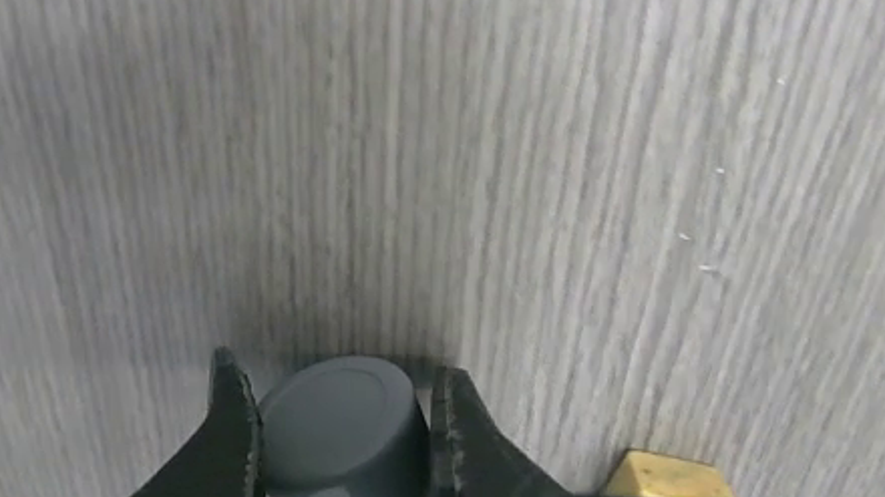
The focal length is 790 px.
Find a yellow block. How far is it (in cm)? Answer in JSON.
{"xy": [648, 475], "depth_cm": 16.0}
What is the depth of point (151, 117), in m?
0.126
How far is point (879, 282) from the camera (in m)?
0.145
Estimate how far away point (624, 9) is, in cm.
11.8
